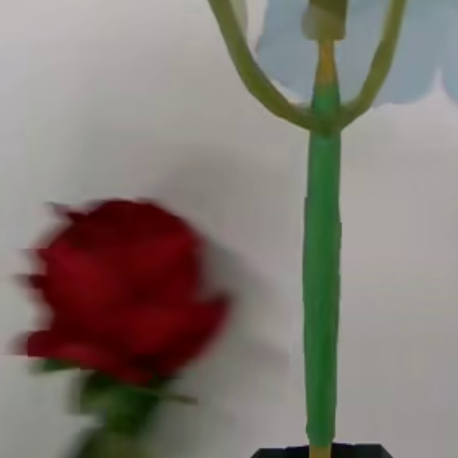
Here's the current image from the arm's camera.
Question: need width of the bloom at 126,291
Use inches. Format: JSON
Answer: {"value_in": 3.0}

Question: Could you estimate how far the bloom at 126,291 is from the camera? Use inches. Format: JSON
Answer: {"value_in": 9.1}

